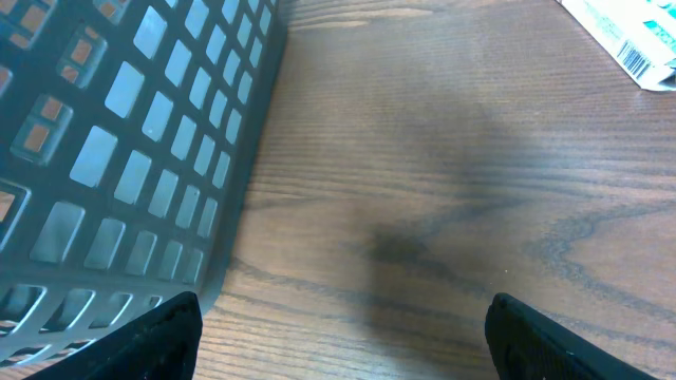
Please tell me whether the point at x=171, y=213 or the point at x=608, y=137 is farther from the camera.

The point at x=608, y=137.

Depth estimate for the point at x=306, y=280, please. Measure in mm.

242 millimetres.

Estimate how far the point at x=306, y=280 lies from the point at x=608, y=137 in the physical scene. Measure in mm.

222 millimetres.

Who's farther from the camera here, the point at x=36, y=139 or the point at x=570, y=352?

The point at x=36, y=139.

Guess how far the point at x=377, y=169 is from the lens. Measure in mm.

258 millimetres.

I want to know how far the point at x=484, y=365 is from the camera. Measure in mm.

194 millimetres.

Quick check: how far is the point at x=36, y=139 from the point at x=377, y=169 in mm?

194 millimetres.

